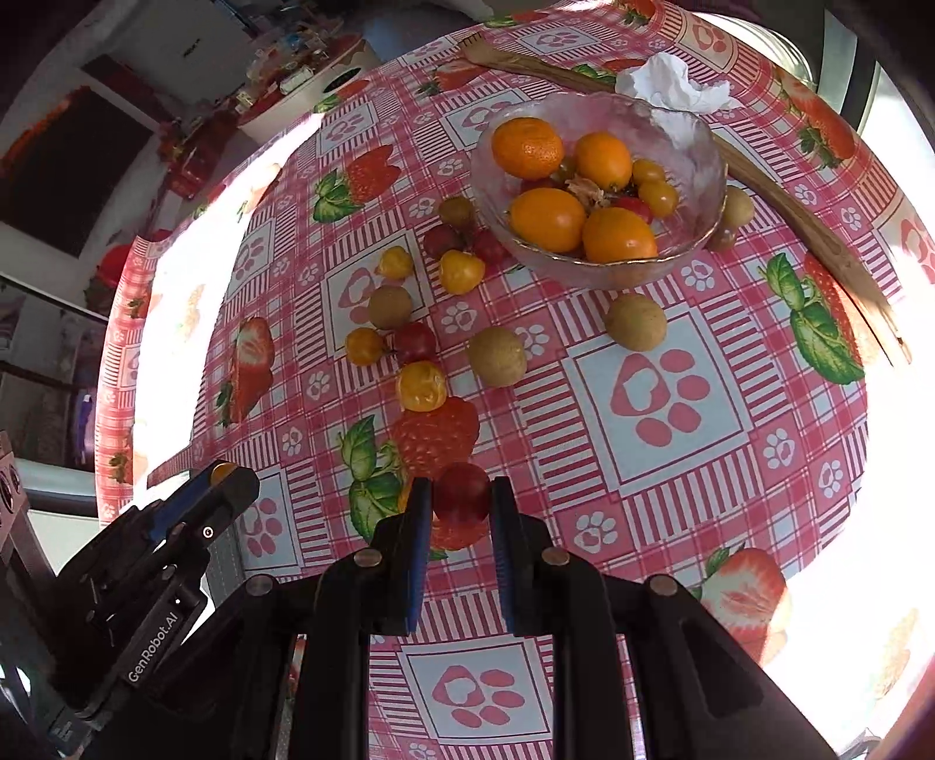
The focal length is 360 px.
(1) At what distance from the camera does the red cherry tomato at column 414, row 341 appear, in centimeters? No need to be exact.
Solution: 17 cm.
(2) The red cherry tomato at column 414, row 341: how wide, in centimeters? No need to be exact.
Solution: 2 cm.
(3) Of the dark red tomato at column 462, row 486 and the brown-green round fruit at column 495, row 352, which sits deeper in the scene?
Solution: The brown-green round fruit.
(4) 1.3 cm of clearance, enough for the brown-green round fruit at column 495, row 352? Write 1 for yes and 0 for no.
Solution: 0
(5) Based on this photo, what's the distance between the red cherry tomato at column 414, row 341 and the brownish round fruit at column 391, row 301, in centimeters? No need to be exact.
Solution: 3 cm.
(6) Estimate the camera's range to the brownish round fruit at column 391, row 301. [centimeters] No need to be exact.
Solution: 18 cm.
